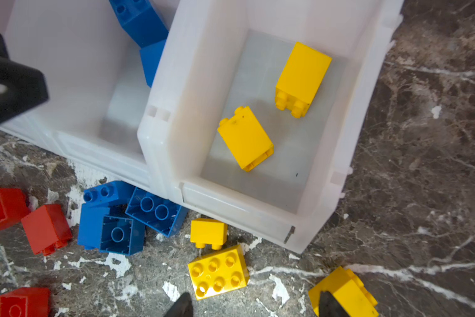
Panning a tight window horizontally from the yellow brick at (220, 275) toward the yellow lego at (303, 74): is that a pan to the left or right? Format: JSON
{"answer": "right"}
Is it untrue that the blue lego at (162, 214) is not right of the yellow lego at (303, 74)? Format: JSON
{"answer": "no"}
